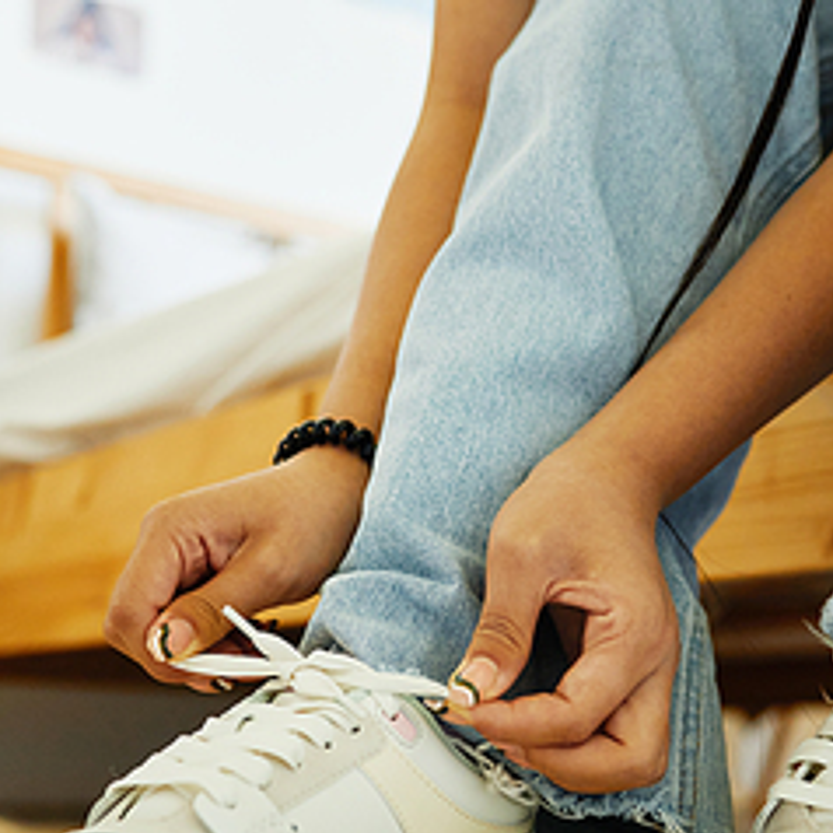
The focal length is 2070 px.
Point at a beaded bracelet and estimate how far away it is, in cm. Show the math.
Pixel: (327, 435)
Edge pixels: (281, 442), (376, 439)
Apparent size = sqrt((376 - 281)**2 + (442 - 439)**2) = 95 px
Actual size ~ 4.4 cm
Depth = focal length * actual size / apparent size = 2070 * 4.4 / 95 = 95.9 cm
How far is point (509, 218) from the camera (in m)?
0.883
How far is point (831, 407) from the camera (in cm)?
113.8
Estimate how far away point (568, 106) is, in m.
0.895
